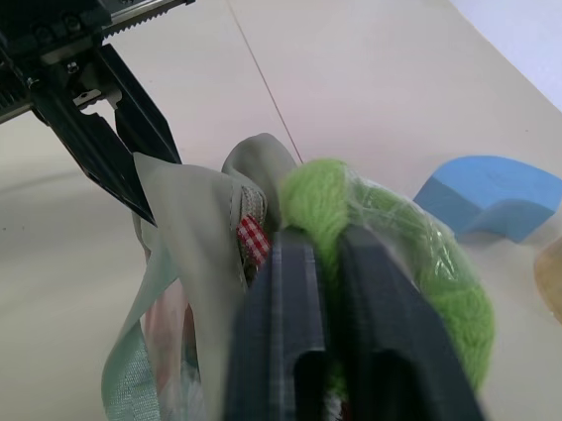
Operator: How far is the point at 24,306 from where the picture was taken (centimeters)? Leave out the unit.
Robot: 22.9
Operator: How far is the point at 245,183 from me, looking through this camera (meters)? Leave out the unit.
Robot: 0.123
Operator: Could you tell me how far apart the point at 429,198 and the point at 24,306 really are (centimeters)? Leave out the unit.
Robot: 29.8
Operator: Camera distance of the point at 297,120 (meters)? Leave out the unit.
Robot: 0.401
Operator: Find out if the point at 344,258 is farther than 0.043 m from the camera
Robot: yes
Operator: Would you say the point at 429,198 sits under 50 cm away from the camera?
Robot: yes
